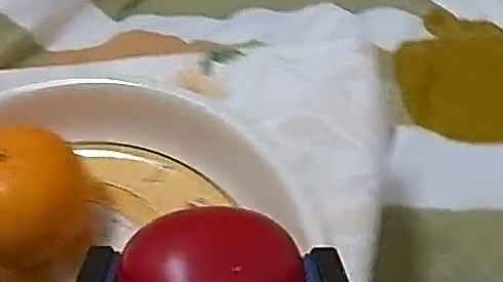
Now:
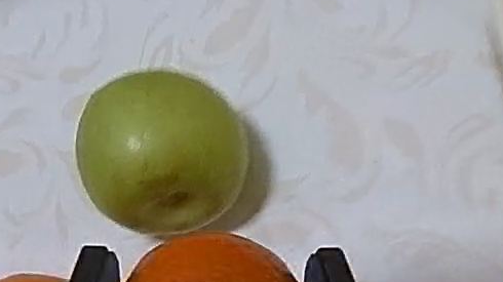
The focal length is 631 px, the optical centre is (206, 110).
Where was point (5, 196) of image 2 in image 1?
out of view
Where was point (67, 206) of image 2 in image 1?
out of view
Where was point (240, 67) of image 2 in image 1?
out of view
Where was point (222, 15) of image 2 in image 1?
out of view
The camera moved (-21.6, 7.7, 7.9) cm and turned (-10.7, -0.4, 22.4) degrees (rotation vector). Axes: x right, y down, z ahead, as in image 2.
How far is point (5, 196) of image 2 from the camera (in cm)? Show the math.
Same point in image 1: out of view, so can't triangulate
Depth by eye ~ 23.4 cm
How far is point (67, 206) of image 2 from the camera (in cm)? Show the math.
Same point in image 1: out of view, so can't triangulate
Depth by eye ~ 22.5 cm
